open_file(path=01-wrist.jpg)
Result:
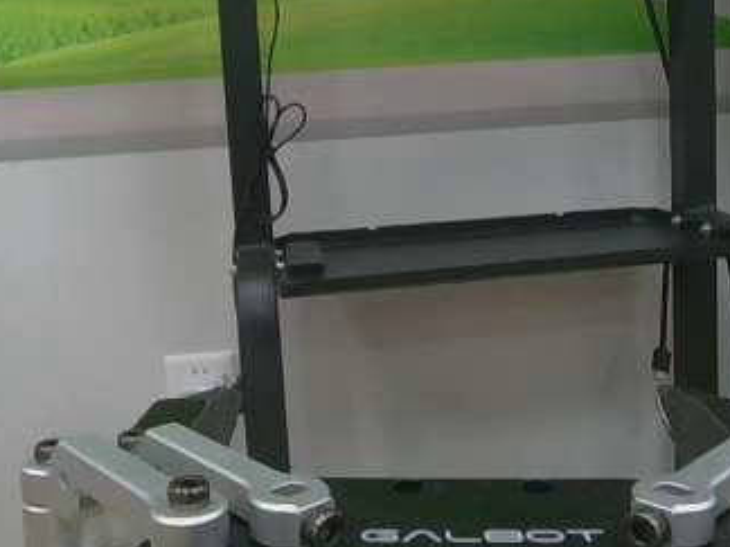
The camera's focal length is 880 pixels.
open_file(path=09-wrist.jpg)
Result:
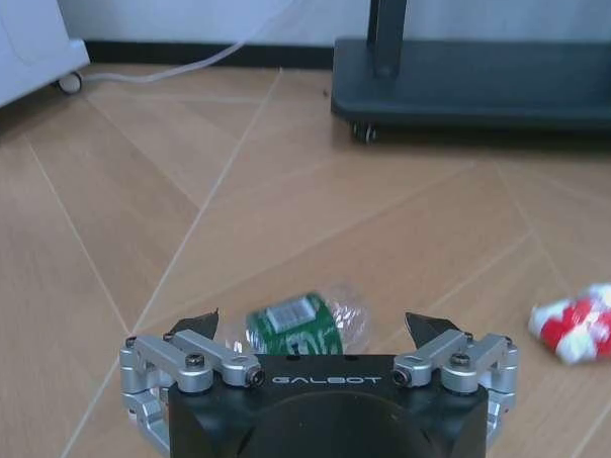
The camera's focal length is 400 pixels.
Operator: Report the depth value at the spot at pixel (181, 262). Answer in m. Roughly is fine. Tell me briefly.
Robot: 0.42 metres.
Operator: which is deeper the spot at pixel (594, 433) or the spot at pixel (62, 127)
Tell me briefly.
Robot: That would be the spot at pixel (62, 127).
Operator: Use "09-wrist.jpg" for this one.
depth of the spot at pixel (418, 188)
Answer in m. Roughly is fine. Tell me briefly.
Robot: I'd estimate 0.54 metres.
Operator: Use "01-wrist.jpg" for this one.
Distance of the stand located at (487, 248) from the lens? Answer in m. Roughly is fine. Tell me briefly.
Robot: 0.90 metres or so.
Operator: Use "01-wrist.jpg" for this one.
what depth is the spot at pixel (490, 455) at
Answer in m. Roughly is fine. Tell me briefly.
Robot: Around 1.20 metres.
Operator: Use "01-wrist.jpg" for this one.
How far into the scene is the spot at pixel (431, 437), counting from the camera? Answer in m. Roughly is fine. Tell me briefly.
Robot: It's roughly 1.19 metres from the lens.
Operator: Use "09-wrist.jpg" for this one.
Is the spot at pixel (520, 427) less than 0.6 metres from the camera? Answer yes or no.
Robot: Yes
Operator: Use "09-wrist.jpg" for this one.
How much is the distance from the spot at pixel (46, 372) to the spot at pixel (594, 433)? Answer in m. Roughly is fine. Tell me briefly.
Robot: About 0.41 metres, straight-line.
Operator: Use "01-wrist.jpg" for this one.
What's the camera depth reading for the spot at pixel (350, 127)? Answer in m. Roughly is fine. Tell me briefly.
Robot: Around 1.09 metres.
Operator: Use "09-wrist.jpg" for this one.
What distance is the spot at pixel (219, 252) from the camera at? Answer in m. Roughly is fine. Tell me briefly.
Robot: Approximately 0.43 metres.
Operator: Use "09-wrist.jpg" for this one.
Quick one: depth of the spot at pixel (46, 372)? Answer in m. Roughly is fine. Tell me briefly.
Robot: That's 0.31 metres.
